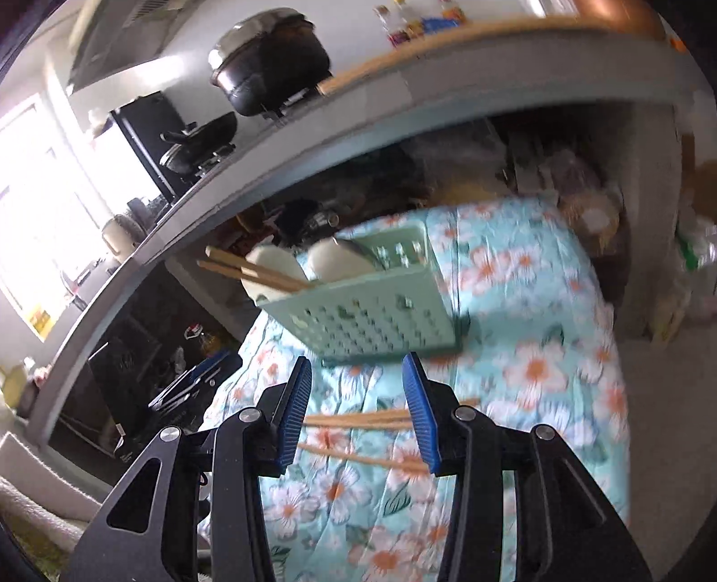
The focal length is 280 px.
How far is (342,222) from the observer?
79.1 cm

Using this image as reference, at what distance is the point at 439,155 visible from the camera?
1.537ft

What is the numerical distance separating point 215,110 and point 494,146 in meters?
1.145

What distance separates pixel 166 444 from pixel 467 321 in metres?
0.309

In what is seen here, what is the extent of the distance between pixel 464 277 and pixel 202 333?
3.976 feet

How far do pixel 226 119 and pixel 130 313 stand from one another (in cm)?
103.4

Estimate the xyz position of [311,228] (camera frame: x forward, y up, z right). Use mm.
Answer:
(898, 209, -155)

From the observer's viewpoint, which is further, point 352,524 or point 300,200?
point 300,200

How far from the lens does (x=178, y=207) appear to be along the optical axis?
1.892 feet

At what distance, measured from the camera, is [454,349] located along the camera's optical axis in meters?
0.290

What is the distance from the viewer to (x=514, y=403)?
21.0 centimetres

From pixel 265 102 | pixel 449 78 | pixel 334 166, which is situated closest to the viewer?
pixel 449 78

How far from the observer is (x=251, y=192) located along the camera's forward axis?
1.775 feet

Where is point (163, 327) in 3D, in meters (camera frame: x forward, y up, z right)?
(1.212, -0.190, -1.045)

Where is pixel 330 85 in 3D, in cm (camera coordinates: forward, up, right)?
(32.7, 30.6, -4.1)

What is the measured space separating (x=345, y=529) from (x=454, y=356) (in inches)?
8.55

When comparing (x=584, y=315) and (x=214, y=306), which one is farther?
(x=214, y=306)

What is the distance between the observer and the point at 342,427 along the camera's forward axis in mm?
279

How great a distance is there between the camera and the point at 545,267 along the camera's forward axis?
0.285m

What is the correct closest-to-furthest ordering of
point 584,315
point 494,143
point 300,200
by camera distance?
point 584,315
point 494,143
point 300,200

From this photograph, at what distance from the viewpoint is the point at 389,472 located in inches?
8.79

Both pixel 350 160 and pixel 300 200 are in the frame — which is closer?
pixel 350 160

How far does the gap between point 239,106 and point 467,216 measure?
56.0 cm
